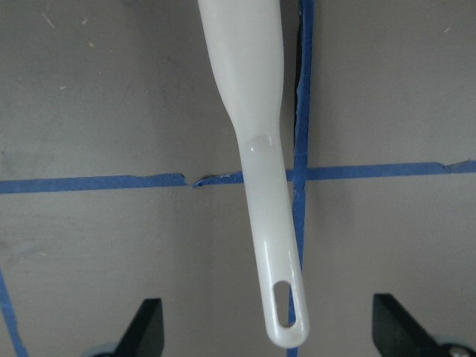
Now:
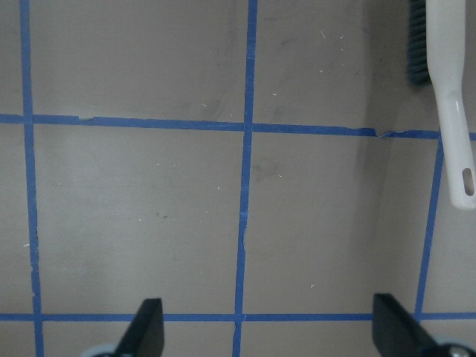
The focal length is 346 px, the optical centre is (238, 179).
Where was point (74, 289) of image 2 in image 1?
out of view
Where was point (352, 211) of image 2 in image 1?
[170, 291]
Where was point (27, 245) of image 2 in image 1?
out of view
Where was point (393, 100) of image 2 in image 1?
[205, 126]
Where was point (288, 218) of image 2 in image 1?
[75, 306]
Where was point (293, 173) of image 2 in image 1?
[63, 249]
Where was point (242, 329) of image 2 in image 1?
out of view
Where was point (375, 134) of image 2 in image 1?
[184, 183]
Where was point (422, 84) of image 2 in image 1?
hidden
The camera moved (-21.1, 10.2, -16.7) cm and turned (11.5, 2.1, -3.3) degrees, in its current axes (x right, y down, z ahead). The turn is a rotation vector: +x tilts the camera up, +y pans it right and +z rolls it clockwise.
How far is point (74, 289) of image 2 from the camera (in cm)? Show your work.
Same point in image 1: out of view, so can't triangulate
Depth by eye ≈ 41.4 cm
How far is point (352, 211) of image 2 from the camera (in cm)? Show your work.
Same point in image 1: (170, 291)
Lens distortion: small
With the camera's turn undone = (170, 291) rotated by (-11.5, -2.1, 3.3) degrees = (141, 371)
Disparity in x = 141 - 352 = -211 px
Pixels from centre = 141 - 238 = -97 px
Depth = (focal length × move right - pixels from centre × move ahead) / disparity = (346 × (-21.1) - (-97) × (-16.7)) / (-211) = (-7300.6 - 1619.9) / (-211) = -8920.5 / (-211) = 42.3 cm
